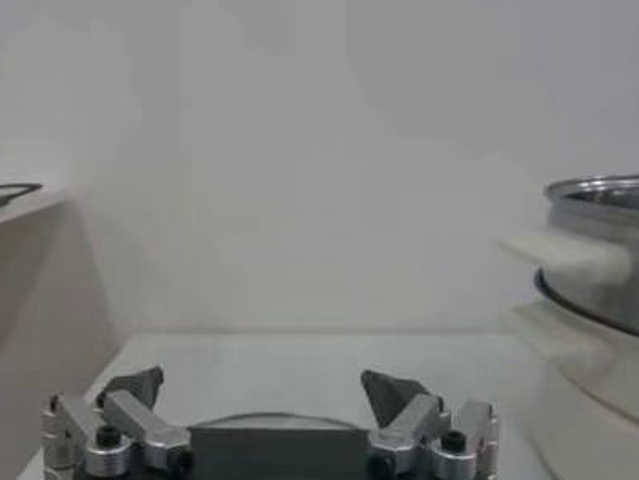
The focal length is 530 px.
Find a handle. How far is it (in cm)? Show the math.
Position in the image: (585, 260)
Endpoints: (500, 242), (629, 270)
Span in the image = √((629 − 500)² + (270 − 242)²) = 132 px
Physical span ≈ 8.4 cm
Distance from the camera = focal length × physical span / span in the image = 530 × 8.4 / 132 = 33.7 cm
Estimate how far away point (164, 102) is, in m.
0.67
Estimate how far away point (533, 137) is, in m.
0.63
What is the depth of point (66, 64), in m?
0.68
